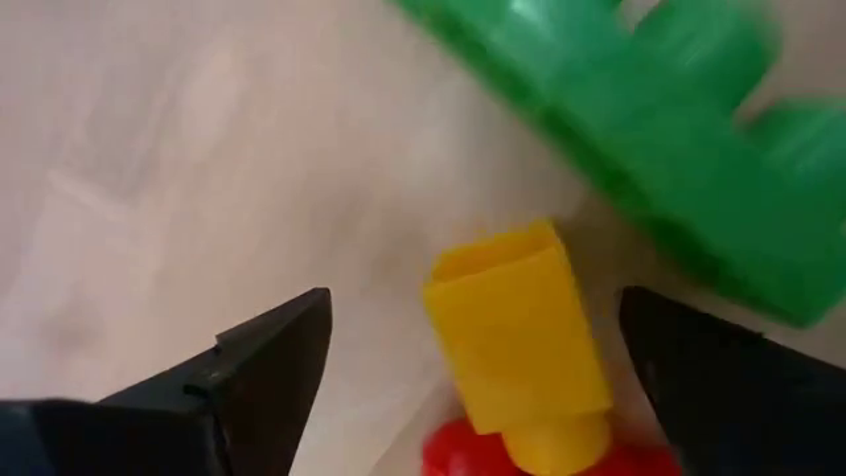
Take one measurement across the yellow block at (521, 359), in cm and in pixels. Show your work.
Physical size ≈ 3.3 cm
Edge pixels: (455, 381), (591, 336)
Size in the image = sqrt((591 - 455)^2 + (381 - 336)^2) = 143 px
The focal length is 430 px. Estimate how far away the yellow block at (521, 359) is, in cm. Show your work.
Distance = focal length * physical size / size in the image = 430 * 3.3 / 143 = 9.9 cm
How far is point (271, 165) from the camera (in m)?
0.13
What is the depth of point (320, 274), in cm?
13.2
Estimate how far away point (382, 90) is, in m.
0.12
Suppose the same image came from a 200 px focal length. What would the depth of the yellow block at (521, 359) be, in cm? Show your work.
Distance = focal length * physical size / size in the image = 200 * 3.3 / 143 = 4.6 cm
